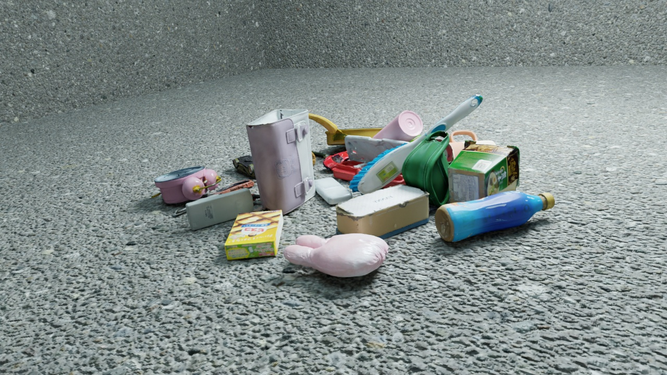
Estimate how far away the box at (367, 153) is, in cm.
112.1
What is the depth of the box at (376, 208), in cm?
87.6
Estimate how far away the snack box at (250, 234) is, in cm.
87.5
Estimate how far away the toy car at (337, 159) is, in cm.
123.3
